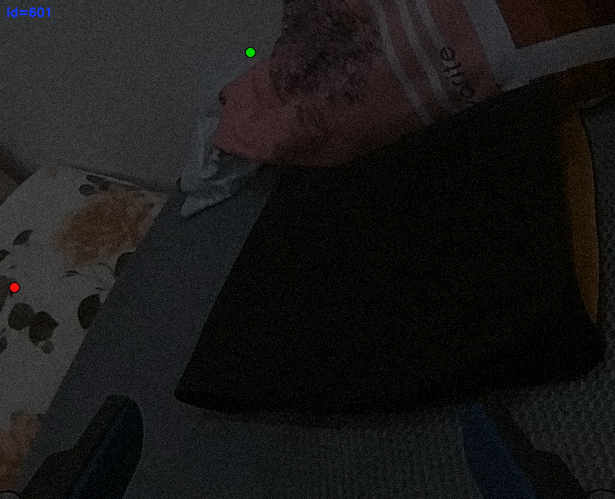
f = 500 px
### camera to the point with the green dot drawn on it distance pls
24.3 inches

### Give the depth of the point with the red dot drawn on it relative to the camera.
26.9 inches

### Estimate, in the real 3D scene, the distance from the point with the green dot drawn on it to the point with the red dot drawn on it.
19.7 inches

